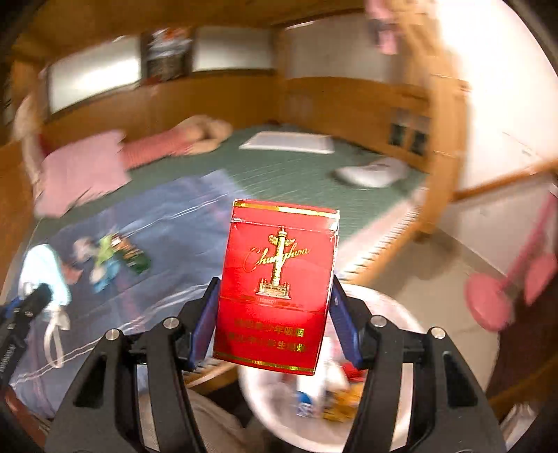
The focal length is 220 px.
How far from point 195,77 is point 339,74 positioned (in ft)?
3.371

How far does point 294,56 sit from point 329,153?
1068 millimetres

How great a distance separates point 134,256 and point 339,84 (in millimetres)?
1431

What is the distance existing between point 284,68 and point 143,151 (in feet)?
4.341

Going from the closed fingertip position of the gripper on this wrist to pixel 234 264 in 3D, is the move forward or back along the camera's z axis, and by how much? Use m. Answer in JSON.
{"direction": "back", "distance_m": 0.025}

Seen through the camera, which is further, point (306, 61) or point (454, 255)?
point (306, 61)

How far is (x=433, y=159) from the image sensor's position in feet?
1.733

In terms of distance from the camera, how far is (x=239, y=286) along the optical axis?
0.331 feet

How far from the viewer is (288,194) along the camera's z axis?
0.706 m

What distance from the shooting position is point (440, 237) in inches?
40.48

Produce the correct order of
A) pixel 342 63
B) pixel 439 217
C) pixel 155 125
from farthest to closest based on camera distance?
pixel 155 125
pixel 342 63
pixel 439 217

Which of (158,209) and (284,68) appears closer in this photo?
(158,209)

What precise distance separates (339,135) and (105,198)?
1.414 m

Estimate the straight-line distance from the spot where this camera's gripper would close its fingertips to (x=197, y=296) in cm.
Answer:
30.6

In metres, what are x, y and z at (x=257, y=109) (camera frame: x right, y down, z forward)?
(-0.159, -0.985, 1.627)

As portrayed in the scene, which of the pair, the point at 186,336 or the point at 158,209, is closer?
the point at 186,336

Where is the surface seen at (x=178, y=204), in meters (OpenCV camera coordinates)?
(-0.318, -0.069, 0.647)

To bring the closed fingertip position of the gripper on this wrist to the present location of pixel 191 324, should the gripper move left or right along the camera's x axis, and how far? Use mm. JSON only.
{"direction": "left", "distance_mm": 35}

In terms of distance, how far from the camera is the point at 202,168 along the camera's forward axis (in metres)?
0.908

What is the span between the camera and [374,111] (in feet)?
3.408

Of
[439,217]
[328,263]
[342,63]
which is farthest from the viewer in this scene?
[342,63]

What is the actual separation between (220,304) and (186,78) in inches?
65.26

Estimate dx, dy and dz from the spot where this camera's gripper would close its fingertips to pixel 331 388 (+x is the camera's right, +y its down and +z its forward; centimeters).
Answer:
(10.2, 26.6, 17.8)

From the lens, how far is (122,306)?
334 millimetres

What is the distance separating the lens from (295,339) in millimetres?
93

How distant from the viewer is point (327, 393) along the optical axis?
0.294 meters

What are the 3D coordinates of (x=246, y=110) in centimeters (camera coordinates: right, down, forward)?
(-24.8, -94.9, 157.1)
